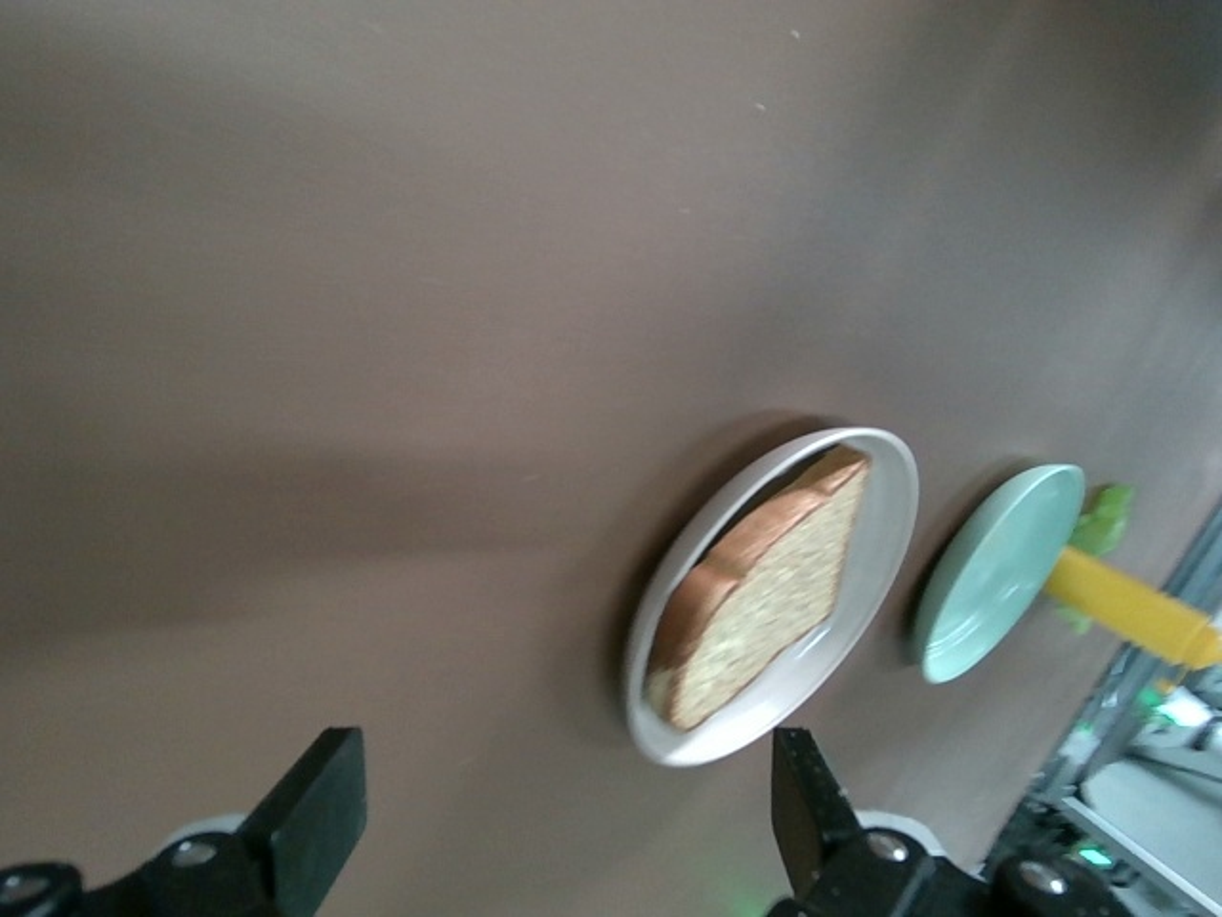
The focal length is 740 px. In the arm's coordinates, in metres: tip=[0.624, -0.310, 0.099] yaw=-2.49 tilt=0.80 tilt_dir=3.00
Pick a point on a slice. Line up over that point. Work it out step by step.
Slice: at (766, 583)
Spot straight below the gripper: (389, 515)
Error right in the picture ≈ 0.141 m
Error up in the picture ≈ -0.085 m
Picture right, in the arm's axes = (cos(yaw), sin(yaw)) = (cos(-2.49), sin(-2.49)) = (-0.795, -0.606)
Picture up, in the arm's axes = (-sin(yaw), cos(yaw)) = (0.606, -0.795)
Move = error right * picture right + error up * picture up = 0.141 * (-0.795, -0.606) + (-0.085) * (0.606, -0.795) = (-0.164, -0.018) m
Goal = tip + move = (0.624, -0.310) + (-0.164, -0.018) = (0.460, -0.328) m
Length of the move = sqrt((-0.164)^2 + (-0.018)^2) = 0.165 m
Lined up before the move (within 0.02 m)? 0.165 >= 0.02, so no
